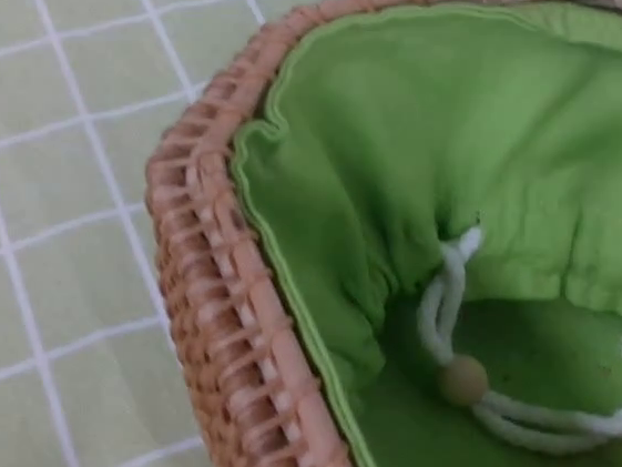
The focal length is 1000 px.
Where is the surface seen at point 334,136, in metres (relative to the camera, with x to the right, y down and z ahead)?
(0.006, -0.024, 0.255)

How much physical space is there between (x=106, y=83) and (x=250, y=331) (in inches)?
9.67

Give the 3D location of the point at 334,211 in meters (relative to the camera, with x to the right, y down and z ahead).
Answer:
(0.006, -0.006, 0.262)

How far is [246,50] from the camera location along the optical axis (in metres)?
0.24

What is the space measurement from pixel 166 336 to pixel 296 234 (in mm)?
115

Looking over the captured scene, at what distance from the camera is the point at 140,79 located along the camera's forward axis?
42.9 cm

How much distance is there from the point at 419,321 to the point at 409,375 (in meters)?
0.02

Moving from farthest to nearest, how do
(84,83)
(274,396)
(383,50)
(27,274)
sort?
(84,83) → (27,274) → (383,50) → (274,396)

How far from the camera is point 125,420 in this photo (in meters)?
0.33

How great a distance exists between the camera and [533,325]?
1.013 feet

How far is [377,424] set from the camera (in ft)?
0.99

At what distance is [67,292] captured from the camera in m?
0.36

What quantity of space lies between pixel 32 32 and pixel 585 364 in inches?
10.82

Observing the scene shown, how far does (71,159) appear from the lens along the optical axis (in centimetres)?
40.3

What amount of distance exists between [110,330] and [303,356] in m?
0.17

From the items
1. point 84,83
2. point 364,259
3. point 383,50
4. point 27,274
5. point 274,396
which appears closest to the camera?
point 274,396

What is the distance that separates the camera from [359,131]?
25.9 centimetres

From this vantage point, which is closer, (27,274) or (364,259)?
(364,259)

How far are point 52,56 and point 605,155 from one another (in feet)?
0.84

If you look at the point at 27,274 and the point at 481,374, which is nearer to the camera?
the point at 481,374

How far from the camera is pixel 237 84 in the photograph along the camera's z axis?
23.9cm

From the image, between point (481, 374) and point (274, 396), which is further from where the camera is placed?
point (481, 374)

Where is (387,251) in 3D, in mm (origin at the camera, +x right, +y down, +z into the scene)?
(22, 5, 293)
